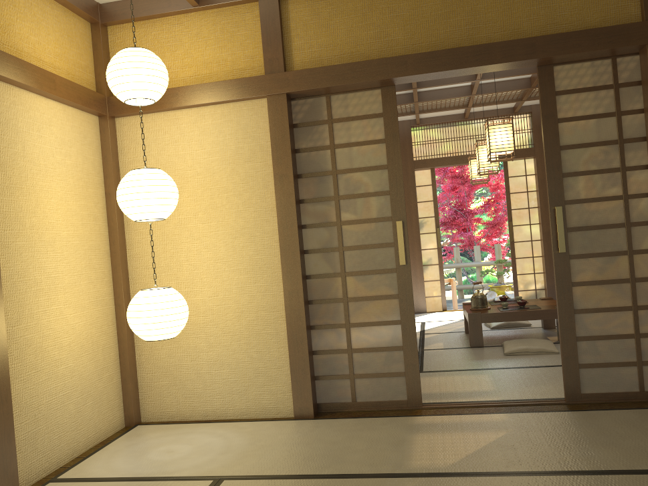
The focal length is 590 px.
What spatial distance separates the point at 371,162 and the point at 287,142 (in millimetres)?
597

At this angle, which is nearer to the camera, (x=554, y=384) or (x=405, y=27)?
(x=405, y=27)

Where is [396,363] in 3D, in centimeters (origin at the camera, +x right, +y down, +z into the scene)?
(50, 84, 412)

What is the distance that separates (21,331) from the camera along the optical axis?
3.26 m

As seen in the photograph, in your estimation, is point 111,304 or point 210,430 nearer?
point 210,430

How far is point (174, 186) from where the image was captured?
3.53 meters

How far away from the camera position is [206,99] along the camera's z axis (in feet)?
13.6

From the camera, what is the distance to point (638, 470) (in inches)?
108

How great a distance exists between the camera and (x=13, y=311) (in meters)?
3.21

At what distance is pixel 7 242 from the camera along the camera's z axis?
3.21 m

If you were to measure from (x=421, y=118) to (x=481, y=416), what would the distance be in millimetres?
6179

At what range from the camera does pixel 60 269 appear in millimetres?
3654

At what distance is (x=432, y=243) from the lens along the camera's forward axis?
9.32 metres

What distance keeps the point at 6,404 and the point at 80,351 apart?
2.52 ft

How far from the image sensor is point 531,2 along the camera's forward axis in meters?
3.82

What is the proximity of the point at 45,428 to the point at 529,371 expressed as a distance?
3575mm

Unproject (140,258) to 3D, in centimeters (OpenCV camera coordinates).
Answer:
(-133, 11, 431)

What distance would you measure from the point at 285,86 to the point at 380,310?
65.8 inches

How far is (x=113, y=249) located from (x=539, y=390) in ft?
10.5

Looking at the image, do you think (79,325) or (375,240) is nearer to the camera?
(79,325)

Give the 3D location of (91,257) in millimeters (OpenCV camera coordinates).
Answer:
(-1572, 99, 3998)
